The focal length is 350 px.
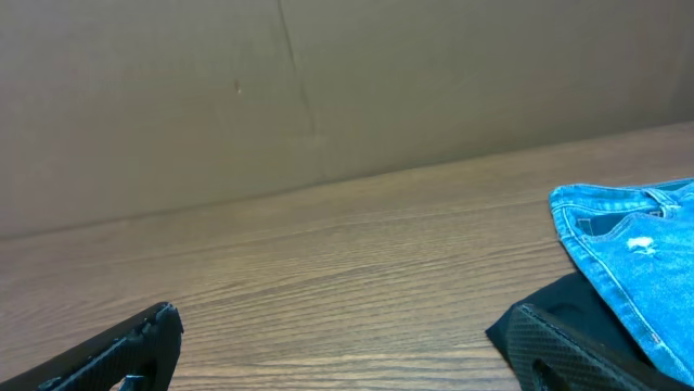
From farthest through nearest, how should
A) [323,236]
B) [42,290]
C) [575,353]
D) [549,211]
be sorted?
[42,290]
[323,236]
[549,211]
[575,353]

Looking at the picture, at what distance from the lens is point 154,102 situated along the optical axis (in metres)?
0.58

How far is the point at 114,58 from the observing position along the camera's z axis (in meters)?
0.55

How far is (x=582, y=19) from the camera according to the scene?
0.49 m

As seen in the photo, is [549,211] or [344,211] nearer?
[549,211]

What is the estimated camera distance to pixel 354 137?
1.972ft

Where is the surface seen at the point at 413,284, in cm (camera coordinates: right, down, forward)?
(7.2, 9.3, 36.5)

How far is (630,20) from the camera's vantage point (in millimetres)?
490

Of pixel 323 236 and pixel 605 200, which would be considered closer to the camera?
pixel 605 200

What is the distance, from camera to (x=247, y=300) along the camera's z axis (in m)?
0.40

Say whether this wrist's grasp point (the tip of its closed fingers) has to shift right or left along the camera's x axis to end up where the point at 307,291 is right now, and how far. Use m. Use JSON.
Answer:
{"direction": "left", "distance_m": 0.041}

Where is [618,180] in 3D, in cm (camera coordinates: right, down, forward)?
(34.8, -1.7, 44.1)

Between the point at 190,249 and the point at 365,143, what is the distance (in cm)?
33.2

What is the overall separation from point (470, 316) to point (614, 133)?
1.505 ft

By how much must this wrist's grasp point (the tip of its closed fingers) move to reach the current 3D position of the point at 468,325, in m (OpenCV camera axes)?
(0.109, 0.079, 0.210)

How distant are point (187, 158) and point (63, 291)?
0.28 meters

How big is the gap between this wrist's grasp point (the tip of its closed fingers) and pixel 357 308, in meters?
0.27

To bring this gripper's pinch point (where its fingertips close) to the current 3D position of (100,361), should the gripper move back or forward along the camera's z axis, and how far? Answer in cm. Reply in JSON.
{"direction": "back", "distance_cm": 3.0}

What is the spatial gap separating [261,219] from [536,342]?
0.53 metres

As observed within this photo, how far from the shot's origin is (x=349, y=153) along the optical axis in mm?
618

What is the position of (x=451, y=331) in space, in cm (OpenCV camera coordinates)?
(9.3, 11.9, 30.4)

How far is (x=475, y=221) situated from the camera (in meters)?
0.44

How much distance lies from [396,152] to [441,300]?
0.33m

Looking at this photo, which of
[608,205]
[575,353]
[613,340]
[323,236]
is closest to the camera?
[575,353]

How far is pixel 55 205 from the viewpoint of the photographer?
724 mm

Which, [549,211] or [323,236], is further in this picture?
[323,236]

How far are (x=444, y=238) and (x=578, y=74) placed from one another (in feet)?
1.15
